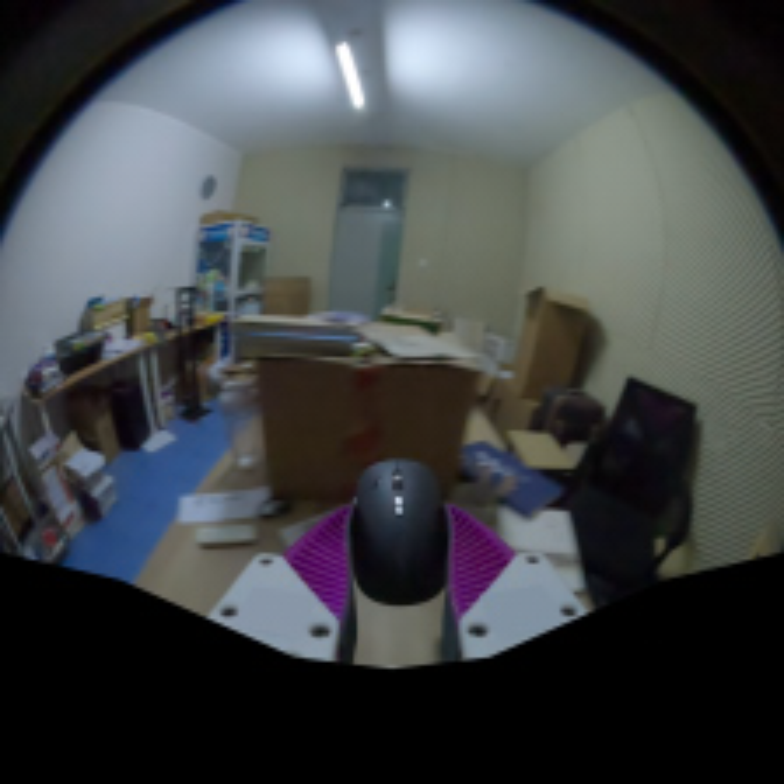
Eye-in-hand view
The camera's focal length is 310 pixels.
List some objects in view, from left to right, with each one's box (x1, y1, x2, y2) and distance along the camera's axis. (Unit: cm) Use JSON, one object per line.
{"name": "wooden desk", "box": [136, 455, 444, 665], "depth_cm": 34.7}
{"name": "white paper sheet", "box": [144, 430, 175, 452], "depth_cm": 186.3}
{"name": "white paper sheet", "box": [178, 486, 270, 525], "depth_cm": 54.3}
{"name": "clear plastic bottle", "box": [220, 374, 262, 469], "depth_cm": 60.4}
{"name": "large cardboard box", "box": [259, 357, 476, 504], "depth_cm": 54.1}
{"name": "large cardboard box", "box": [262, 276, 312, 315], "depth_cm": 297.4}
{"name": "white paper sheet", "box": [280, 514, 329, 546], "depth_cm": 50.1}
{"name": "white paper sheet", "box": [357, 326, 476, 360], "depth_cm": 60.6}
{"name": "dark blue book", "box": [462, 441, 564, 518], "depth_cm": 68.8}
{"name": "large cardboard box", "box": [486, 378, 539, 441], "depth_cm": 236.6}
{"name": "white paper sheet", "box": [497, 504, 578, 560], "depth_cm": 53.7}
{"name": "large cardboard box", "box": [514, 287, 588, 399], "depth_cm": 186.7}

